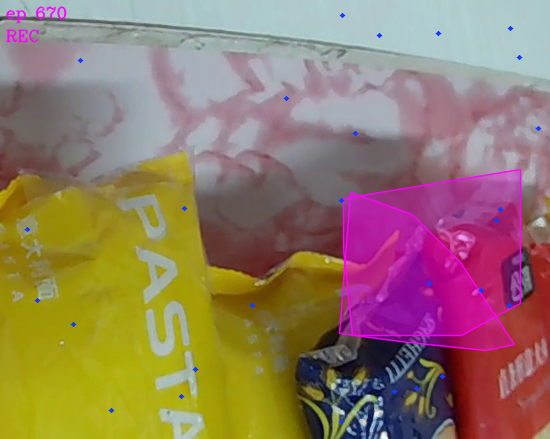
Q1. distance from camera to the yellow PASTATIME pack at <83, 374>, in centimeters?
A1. 17 cm

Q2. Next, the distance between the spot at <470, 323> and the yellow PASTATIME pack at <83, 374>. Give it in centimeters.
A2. 15 cm

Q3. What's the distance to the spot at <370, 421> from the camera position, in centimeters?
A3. 20 cm

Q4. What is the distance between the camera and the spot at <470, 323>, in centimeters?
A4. 25 cm

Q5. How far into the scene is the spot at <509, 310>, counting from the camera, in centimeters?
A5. 27 cm

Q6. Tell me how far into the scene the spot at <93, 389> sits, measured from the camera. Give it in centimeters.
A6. 17 cm

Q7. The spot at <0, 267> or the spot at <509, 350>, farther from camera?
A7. the spot at <509, 350>

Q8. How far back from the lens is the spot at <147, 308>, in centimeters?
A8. 18 cm

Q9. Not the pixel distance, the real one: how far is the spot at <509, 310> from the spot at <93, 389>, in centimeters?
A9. 17 cm

